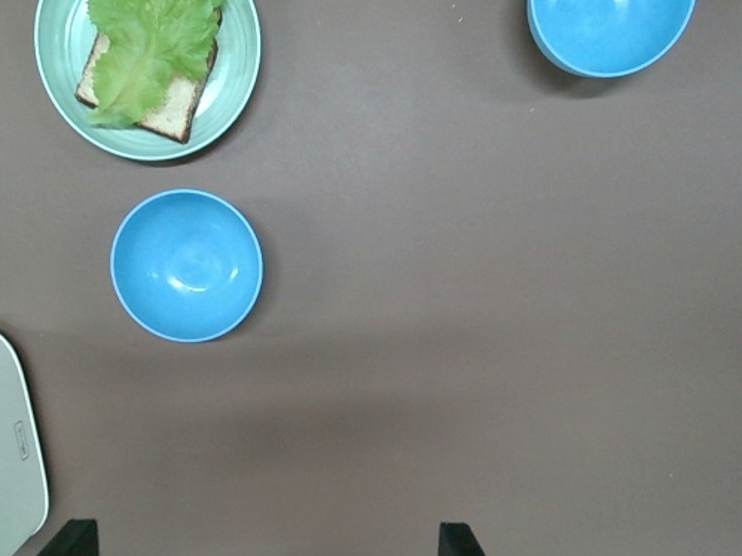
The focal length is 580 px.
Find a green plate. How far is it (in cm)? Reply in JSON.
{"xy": [67, 31], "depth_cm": 51.7}
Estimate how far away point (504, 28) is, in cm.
52.1
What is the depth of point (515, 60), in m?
0.526
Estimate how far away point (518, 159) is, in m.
0.540
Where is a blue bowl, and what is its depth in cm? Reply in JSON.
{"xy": [186, 251], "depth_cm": 54.9}
